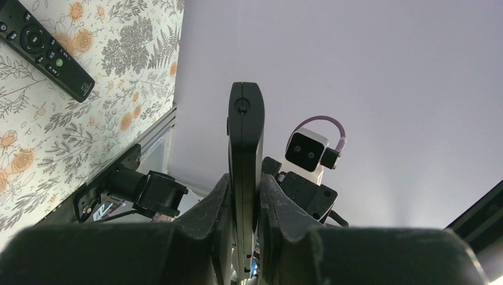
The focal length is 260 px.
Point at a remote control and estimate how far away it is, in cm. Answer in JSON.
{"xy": [25, 35], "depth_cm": 25.1}
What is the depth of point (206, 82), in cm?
72.6
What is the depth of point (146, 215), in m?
0.49
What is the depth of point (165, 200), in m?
0.49
